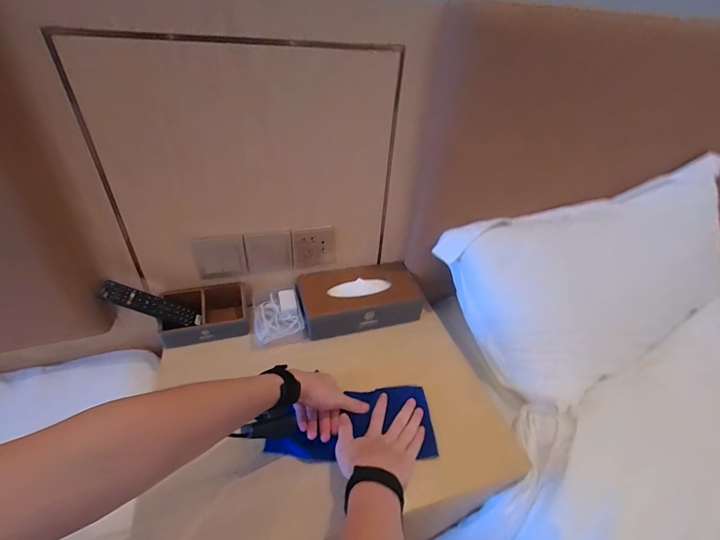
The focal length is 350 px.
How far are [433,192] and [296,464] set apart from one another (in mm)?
533

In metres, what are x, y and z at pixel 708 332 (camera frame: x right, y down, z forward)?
(0.793, 0.143, 0.792)

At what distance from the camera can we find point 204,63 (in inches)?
19.22

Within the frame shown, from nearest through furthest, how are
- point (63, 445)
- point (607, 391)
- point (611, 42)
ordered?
1. point (63, 445)
2. point (611, 42)
3. point (607, 391)

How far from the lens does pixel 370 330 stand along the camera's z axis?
0.71 m

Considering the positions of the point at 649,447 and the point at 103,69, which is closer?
the point at 103,69

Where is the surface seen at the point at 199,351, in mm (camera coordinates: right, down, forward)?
(-303, 153, 657)

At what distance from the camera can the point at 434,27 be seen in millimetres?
532

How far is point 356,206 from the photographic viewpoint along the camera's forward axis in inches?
28.16

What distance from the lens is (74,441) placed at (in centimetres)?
26.2

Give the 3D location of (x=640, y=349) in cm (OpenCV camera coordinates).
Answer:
(57.7, 16.3, 71.6)

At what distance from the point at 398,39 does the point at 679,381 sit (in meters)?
0.83

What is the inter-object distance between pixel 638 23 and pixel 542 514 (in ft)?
2.46

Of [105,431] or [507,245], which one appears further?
[507,245]

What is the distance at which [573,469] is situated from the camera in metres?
0.54

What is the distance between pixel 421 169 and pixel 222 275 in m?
0.43

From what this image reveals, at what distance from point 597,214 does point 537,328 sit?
0.30m

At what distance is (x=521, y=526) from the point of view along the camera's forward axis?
52.5 centimetres

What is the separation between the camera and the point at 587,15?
0.51m

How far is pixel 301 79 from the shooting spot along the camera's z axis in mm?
528

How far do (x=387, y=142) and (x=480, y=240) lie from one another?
0.26m

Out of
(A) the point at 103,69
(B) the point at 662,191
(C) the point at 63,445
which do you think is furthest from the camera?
(B) the point at 662,191

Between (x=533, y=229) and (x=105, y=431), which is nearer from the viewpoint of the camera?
(x=105, y=431)
